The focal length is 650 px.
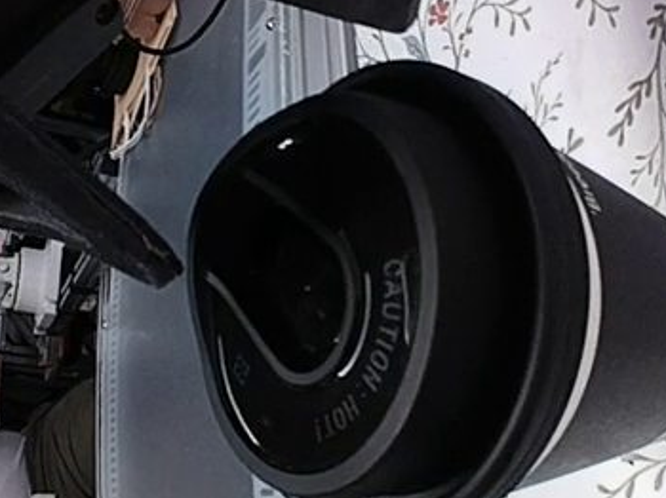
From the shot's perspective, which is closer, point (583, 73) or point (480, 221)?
point (480, 221)

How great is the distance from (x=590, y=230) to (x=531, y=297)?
0.017 meters

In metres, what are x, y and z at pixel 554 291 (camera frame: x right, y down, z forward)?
(0.030, 0.006, 0.084)

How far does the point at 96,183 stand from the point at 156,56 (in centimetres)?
65.7

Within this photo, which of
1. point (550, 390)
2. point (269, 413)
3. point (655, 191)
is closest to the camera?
point (550, 390)

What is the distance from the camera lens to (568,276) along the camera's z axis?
0.085 m

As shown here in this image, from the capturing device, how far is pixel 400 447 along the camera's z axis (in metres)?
0.088

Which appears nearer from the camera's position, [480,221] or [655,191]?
[480,221]

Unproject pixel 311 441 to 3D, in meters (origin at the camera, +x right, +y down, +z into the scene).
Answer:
(-0.004, 0.031, 0.102)

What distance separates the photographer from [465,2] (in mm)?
279

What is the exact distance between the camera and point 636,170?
19.2 cm

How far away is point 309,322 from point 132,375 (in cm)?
55.6

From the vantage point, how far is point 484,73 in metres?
0.262

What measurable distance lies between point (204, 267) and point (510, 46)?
18.0cm

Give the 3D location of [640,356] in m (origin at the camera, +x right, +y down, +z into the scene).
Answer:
(0.053, 0.019, 0.103)

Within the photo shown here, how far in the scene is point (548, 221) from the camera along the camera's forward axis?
86 mm

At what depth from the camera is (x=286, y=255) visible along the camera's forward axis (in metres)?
0.120

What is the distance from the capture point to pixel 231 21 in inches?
21.15

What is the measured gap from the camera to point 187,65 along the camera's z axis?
62.2cm

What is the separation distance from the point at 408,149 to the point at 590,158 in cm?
14.2

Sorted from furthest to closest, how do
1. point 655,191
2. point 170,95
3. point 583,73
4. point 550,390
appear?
point 170,95
point 583,73
point 655,191
point 550,390

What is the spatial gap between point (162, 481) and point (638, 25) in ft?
1.595

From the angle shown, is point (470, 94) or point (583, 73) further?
point (583, 73)
